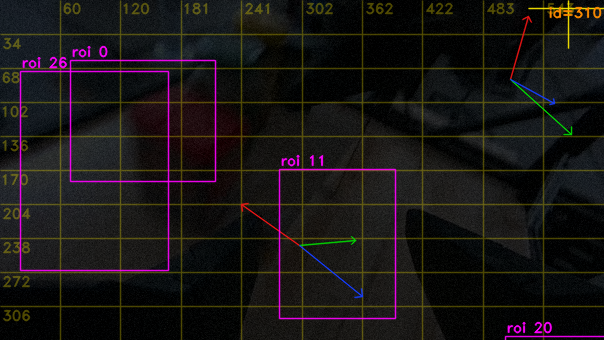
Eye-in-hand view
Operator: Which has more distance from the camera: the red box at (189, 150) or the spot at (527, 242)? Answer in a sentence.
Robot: The more distant is the spot at (527, 242).
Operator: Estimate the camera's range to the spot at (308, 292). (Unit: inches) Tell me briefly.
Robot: 14.5 inches or so.
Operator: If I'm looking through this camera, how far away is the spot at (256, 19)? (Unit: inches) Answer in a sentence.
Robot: Its depth is about 10.2 inches.
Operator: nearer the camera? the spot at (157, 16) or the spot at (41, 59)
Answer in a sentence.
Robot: That would be the spot at (41, 59).
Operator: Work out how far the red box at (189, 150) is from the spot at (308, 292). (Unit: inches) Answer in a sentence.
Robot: The distance is about 10.1 inches.
